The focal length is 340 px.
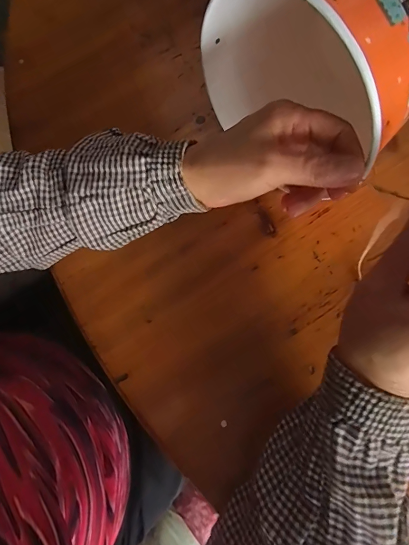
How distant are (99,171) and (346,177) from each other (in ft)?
0.535

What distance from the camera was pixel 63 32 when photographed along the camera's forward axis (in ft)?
1.155

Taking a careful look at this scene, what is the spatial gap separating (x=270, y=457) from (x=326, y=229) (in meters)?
0.190

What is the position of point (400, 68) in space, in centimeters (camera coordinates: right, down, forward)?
(11.5, -12.1, 19.0)

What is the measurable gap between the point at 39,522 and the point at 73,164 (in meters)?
0.240

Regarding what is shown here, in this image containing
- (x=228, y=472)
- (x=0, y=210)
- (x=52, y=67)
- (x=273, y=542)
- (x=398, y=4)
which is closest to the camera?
(x=398, y=4)

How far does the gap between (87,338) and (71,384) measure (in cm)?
10.6

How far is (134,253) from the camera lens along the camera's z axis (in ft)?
1.026

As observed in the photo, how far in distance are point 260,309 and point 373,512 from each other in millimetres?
150

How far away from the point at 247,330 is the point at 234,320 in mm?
14

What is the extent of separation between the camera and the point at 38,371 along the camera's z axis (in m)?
0.346

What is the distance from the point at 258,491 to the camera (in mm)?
235

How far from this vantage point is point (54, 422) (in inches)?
12.70

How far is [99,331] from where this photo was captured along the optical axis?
304 mm

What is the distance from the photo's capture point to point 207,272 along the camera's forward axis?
1.020 feet

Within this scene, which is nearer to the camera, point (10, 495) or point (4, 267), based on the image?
point (10, 495)

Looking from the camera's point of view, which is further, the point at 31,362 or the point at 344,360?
the point at 31,362

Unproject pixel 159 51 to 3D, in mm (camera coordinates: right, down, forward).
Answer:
(-48, -240, 346)

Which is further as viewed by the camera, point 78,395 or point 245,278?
point 78,395

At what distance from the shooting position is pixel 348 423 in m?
0.202

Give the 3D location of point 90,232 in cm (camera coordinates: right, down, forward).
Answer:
(-8.6, -3.1, 25.5)

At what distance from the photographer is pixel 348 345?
0.204 metres

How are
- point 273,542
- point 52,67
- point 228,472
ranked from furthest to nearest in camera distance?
point 52,67
point 228,472
point 273,542
